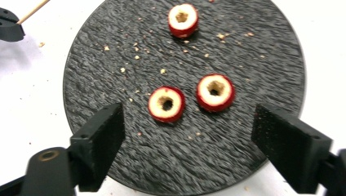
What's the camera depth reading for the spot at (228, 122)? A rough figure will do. 144 mm.
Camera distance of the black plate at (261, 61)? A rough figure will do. 151 mm.
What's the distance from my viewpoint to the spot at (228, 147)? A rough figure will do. 136 mm.
